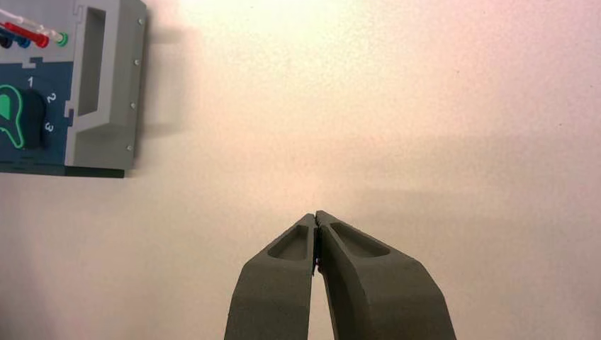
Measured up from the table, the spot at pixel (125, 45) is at 7.1 centimeters.
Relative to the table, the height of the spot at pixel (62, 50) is 8.6 centimeters.
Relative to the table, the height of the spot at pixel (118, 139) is 3.7 centimeters.
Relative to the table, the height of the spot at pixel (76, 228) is 0.0 centimeters.
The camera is 30.8 centimeters above the table.
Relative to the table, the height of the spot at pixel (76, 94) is 8.6 centimeters.
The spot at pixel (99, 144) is 6.0 centimeters above the table.
